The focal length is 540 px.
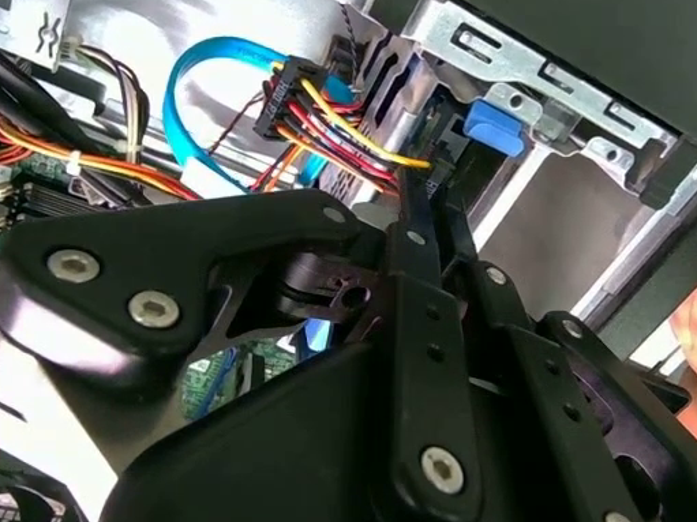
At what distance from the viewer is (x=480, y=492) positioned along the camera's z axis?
65 millimetres

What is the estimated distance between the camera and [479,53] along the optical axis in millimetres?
125

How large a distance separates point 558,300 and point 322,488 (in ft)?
0.526

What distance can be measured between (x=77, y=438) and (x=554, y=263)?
196 millimetres

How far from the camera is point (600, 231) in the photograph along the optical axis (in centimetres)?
19.7

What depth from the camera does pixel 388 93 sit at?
0.193 metres

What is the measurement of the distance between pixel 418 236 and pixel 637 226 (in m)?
0.087

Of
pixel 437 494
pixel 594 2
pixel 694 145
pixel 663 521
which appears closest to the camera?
pixel 437 494

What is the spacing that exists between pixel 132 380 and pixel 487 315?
0.068 meters

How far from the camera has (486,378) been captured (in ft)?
0.337

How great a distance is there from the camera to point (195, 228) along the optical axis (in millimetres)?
89

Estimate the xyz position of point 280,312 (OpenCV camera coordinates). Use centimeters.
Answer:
(-1.4, 1.1, 11.3)

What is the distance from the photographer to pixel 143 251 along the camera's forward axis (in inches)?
3.14

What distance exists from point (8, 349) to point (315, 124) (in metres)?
0.092

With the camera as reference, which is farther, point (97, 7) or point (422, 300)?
point (97, 7)

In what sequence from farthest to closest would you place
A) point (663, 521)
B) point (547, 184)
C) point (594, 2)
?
1. point (547, 184)
2. point (594, 2)
3. point (663, 521)

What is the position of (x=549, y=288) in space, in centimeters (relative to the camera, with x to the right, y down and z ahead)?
(8.3, 1.1, 21.9)

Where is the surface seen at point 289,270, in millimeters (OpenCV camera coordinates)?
(-11, 2, 108)

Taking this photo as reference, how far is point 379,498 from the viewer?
0.064m

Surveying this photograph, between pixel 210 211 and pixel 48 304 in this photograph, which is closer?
pixel 48 304

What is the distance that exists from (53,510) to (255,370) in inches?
6.29

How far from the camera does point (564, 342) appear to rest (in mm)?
114

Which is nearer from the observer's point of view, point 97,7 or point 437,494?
point 437,494
